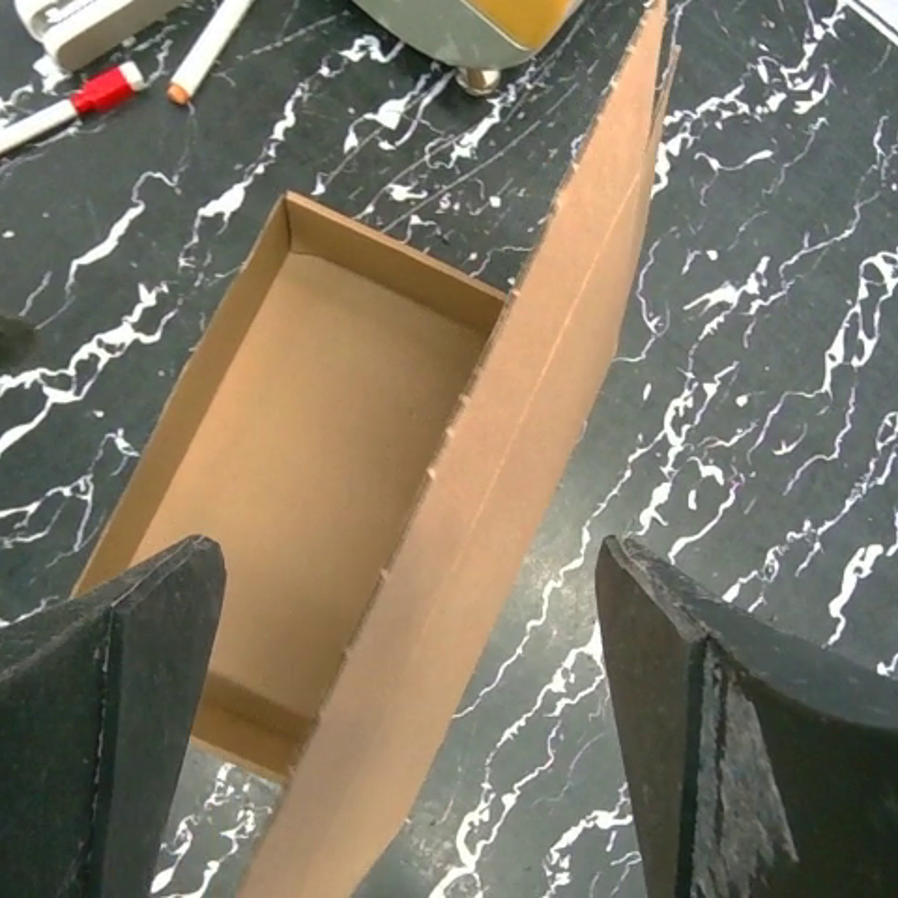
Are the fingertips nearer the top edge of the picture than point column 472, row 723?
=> Yes.
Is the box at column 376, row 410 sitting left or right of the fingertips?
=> With the gripper as reference, the box at column 376, row 410 sits to the left.
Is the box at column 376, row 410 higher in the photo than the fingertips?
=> Yes.
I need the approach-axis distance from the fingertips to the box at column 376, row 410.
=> The box at column 376, row 410 lies ahead of the gripper tips, along the gripper axis, by 233 mm.
